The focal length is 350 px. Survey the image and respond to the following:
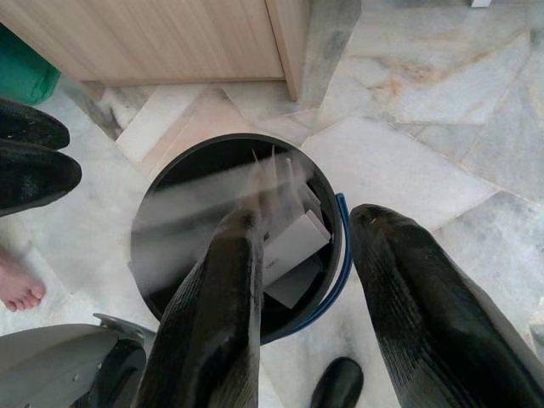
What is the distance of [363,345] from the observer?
0.639 m

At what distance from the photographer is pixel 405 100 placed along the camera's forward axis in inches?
28.85

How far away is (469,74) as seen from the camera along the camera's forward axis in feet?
2.345

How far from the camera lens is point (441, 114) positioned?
27.95 inches

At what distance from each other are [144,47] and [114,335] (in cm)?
67.3

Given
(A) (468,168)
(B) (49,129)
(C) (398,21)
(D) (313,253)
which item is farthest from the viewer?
(C) (398,21)

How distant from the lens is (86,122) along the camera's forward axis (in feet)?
3.002

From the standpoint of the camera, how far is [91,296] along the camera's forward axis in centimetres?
81.0

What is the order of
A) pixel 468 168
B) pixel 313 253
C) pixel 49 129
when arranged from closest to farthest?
pixel 49 129, pixel 313 253, pixel 468 168

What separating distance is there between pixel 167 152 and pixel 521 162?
2.481 feet

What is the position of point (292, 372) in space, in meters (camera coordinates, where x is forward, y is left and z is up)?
(0.657, -0.042, -0.331)

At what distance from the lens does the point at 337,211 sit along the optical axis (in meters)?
0.455

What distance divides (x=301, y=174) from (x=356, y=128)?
29.9 centimetres

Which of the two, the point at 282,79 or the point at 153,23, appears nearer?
the point at 153,23

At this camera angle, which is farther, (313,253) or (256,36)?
(256,36)

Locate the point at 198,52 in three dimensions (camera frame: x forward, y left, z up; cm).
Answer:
(79.6, 16.7, 34.0)

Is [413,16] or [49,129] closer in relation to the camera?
[49,129]

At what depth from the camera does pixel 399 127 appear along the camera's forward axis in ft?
2.373

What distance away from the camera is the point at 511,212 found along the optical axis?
644 mm

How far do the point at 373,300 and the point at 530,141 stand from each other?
2.505 ft

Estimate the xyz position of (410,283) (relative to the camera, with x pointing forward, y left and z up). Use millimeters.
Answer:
(64, -26, -16)

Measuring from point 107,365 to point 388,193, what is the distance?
1.865 ft
